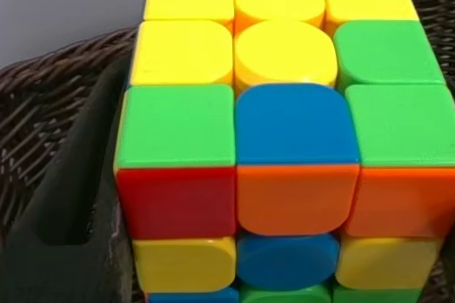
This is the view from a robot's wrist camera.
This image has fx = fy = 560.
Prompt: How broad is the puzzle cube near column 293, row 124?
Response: 19 millimetres.

